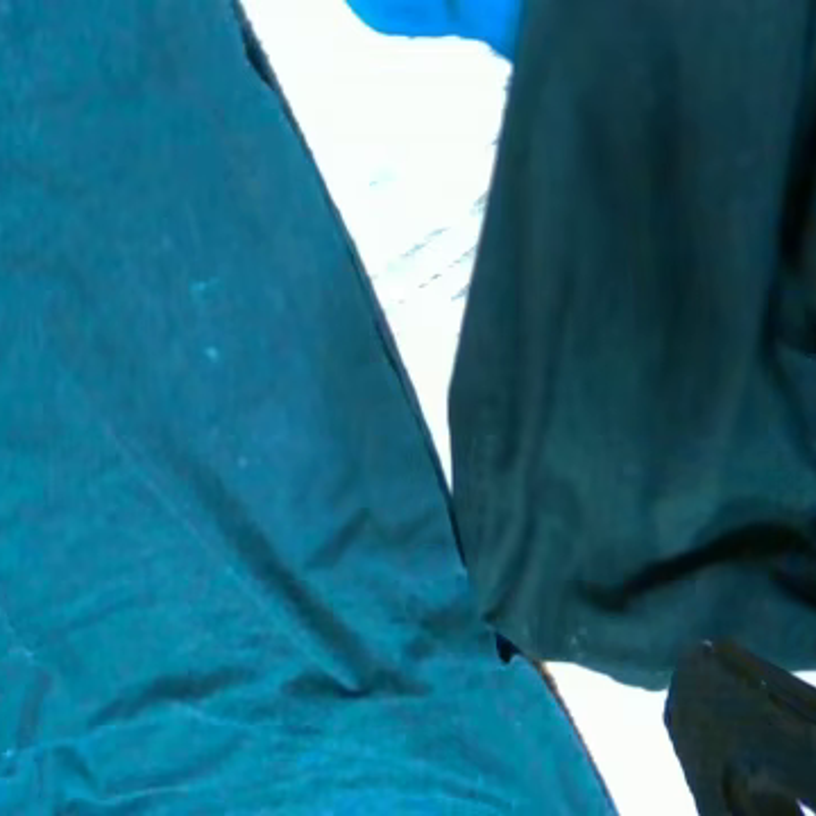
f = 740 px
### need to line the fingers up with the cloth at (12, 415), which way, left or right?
left

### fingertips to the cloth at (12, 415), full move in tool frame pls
12.0 cm to the left / 4.7 cm down / 17.7 cm forward

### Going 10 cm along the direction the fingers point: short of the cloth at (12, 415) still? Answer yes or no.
yes

